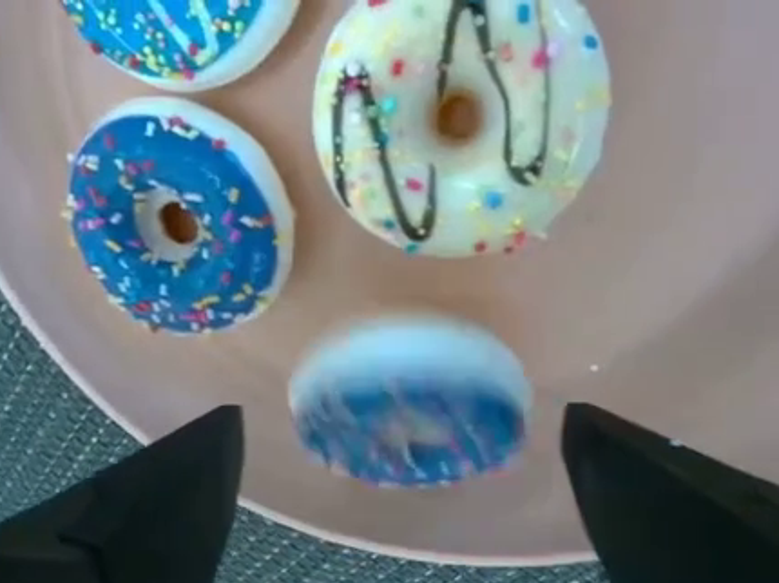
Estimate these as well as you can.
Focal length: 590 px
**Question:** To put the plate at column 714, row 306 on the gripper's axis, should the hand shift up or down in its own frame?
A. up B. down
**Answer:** A. up

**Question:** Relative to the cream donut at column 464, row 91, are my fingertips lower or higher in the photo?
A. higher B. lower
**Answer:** B. lower

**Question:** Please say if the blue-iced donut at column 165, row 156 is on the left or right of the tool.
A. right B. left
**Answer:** B. left

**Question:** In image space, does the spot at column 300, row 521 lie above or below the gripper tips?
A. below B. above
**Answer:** A. below

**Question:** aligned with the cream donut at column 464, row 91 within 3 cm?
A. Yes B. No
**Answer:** B. No

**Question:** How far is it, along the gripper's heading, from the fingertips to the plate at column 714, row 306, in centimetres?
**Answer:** 1.1 cm.

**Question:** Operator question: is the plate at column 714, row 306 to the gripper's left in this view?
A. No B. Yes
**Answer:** A. No

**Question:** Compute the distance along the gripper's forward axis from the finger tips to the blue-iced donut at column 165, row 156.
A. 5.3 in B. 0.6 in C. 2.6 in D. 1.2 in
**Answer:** B. 0.6 in

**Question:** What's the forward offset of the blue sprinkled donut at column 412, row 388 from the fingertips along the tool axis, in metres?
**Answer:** 0.006 m.

